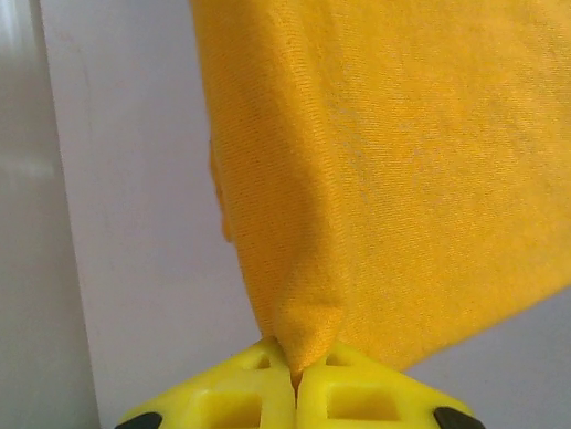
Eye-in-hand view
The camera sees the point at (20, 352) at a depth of 0.458 meters.
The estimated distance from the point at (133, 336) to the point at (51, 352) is 0.121 meters.
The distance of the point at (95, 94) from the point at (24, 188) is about 0.137 meters.
